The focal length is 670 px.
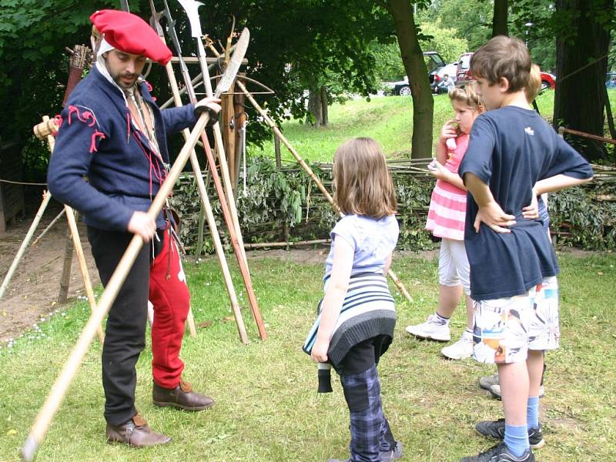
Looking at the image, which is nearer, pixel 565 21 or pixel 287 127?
pixel 565 21

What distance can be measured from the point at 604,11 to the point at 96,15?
6815 millimetres

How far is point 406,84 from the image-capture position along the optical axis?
29.3 m

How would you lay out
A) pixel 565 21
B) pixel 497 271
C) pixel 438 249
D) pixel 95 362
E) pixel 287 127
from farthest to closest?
pixel 287 127
pixel 565 21
pixel 438 249
pixel 95 362
pixel 497 271

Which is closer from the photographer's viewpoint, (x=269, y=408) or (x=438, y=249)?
(x=269, y=408)

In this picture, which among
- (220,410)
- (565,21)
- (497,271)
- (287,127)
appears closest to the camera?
(497,271)

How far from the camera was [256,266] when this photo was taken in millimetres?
6477

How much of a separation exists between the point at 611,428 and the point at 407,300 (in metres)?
2.17

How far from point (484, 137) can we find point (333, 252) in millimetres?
706

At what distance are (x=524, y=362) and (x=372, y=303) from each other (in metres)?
0.67

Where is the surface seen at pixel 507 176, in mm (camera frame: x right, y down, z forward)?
(767, -208, 2588)

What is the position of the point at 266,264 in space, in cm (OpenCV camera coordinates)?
(-40, 32, 653)

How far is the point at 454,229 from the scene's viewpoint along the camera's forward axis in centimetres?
389

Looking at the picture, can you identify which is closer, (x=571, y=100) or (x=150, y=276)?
(x=150, y=276)

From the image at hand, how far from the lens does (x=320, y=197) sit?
7113 mm

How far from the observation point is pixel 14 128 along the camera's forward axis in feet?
29.2

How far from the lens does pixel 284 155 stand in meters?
13.9

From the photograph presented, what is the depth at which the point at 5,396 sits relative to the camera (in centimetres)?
367

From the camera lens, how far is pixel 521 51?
2.55 meters

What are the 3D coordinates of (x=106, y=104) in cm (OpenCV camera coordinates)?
(-81, -51, 272)

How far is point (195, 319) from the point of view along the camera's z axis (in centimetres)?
496

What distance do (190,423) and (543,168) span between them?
2029mm

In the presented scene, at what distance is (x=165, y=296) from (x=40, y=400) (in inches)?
41.5
